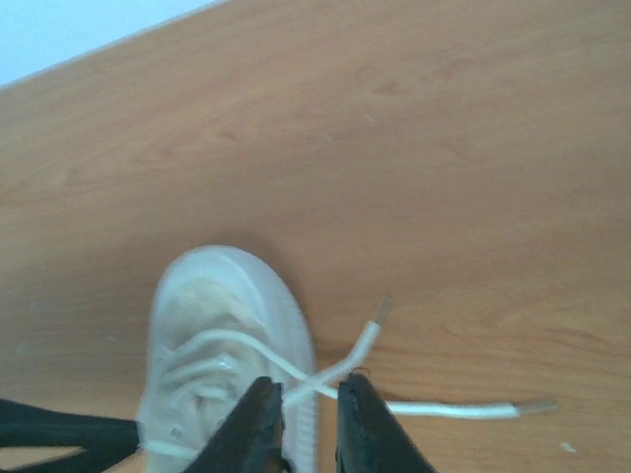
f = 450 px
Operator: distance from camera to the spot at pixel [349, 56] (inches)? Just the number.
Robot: 15.1
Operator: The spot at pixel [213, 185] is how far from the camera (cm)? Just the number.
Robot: 37.9
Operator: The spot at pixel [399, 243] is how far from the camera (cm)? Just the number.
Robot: 29.4
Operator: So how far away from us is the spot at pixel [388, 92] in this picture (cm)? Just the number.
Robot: 35.0
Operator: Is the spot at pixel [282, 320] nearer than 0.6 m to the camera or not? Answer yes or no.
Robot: yes
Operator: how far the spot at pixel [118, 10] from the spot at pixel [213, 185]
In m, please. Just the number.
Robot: 0.290
